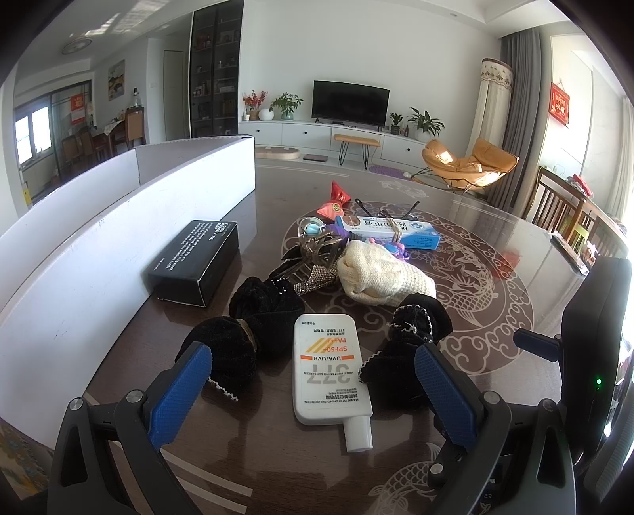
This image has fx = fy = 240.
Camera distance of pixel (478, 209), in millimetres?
491 millimetres
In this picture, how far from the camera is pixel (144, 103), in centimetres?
266.8 centimetres
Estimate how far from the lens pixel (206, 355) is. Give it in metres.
0.102 metres
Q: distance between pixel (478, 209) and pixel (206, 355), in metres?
0.644 metres
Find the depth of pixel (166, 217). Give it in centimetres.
21.6 centimetres
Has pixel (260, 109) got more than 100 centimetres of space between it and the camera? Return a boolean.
true
